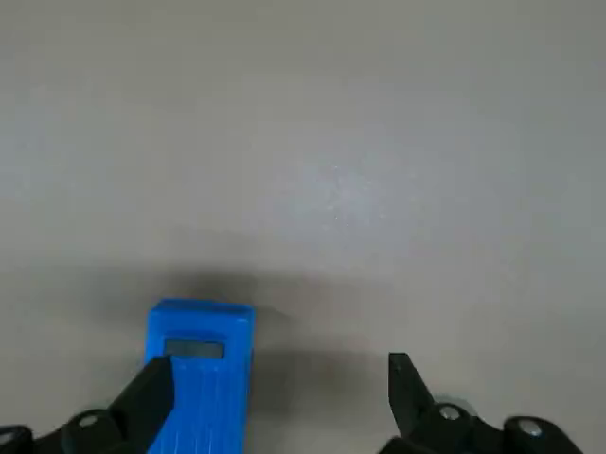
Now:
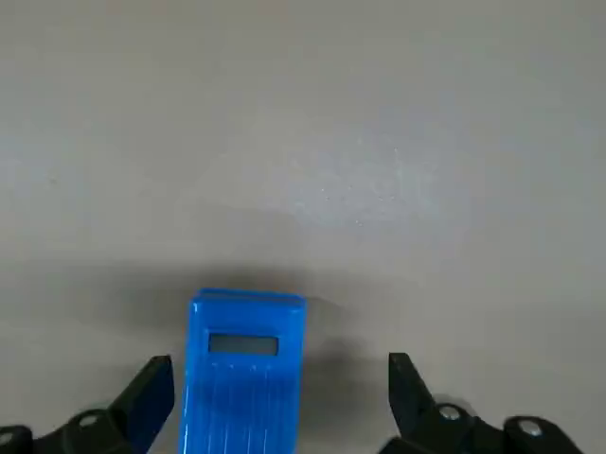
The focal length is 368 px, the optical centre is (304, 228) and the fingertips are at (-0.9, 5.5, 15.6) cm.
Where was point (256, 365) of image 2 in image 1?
[204, 366]
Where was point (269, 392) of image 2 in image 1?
[216, 390]
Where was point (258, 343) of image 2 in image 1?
[206, 348]
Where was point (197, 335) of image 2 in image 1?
[154, 339]
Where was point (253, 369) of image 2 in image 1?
[202, 369]
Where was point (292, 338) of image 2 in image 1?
[237, 343]
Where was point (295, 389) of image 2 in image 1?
[240, 388]
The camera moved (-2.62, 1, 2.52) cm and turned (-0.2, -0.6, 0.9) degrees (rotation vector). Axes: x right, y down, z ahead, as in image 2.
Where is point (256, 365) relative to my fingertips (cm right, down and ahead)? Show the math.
Match in image 1: (204, 366)
Lens distortion: small
Without the rotation = (204, 366) rotated by (0.2, 0.6, -0.9) degrees = (210, 366)
Shift in x = 210 - 256 = -46 px
Pixels from centre = 210 - 304 = -94 px
Depth = (focal length × move right - pixels from centre × move ahead) / shift = (368 × (-2.62) - (-94) × 2.52) / (-46) = (-964.16 - (-236.88)) / (-46) = -727.28 / (-46) = 15.8 cm
Right of the camera = (x - centre x) × depth / focal length = (256 - 304) × 15.8 / 368 = -2.1 cm
Down from the camera = (y - centre y) × depth / focal length = (365 - 228) × 15.8 / 368 = 5.9 cm
From the fingertips = (right, down, depth) - fingertips = (-2.1, 5.9, 15.8) - (-0.9, 5.5, 15.6) = (-1.2, 0.4, 0.2) cm
Would closing now pinch that exact spot? yes
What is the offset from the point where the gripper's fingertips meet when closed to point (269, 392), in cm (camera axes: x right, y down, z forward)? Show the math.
Match in image 1: (216, 390)
Lens distortion: small
Without the rotation = (216, 390) rotated by (0.2, 0.6, -0.9) degrees = (223, 389)
Shift in x = 223 - 269 = -46 px
Pixels from centre = 223 - 304 = -81 px
Depth = (focal length × move right - pixels from centre × move ahead) / shift = (368 × (-2.62) - (-81) × 2.52) / (-46) = (-964.16 - (-204.12)) / (-46) = -760.04 / (-46) = 16.5 cm
Right of the camera = (x - centre x) × depth / focal length = (269 - 304) × 16.5 / 368 = -1.6 cm
Down from the camera = (y - centre y) × depth / focal length = (392 - 228) × 16.5 / 368 = 7.4 cm
From the fingertips = (right, down, depth) - fingertips = (-1.6, 7.4, 16.5) - (-0.9, 5.5, 15.6) = (-0.7, 1.9, 0.9) cm
Would closing now pinch that exact spot? no
